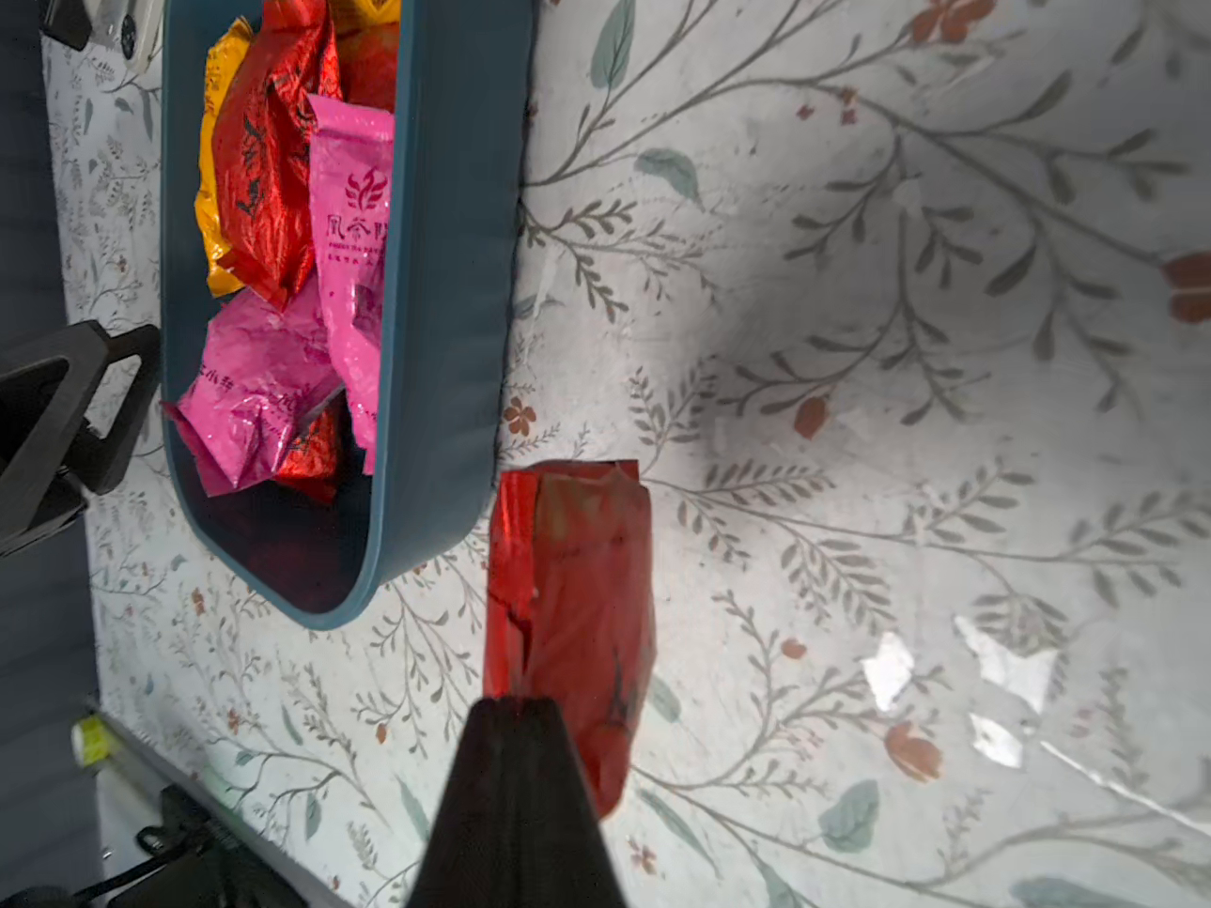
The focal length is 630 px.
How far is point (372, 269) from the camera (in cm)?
20.6
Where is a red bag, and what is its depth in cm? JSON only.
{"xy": [258, 138], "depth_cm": 22.1}
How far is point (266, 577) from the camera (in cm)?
24.1
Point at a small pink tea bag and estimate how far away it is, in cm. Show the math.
Position in the image: (258, 392)
Opposite edges: (206, 347), (309, 423)
Size in the image = √((309 − 206)² + (423 − 347)²) = 128 px
Physical size ≈ 4.6 cm
Distance = focal length × physical size / size in the image = 630 × 4.6 / 128 = 22.6 cm
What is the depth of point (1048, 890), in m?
0.143
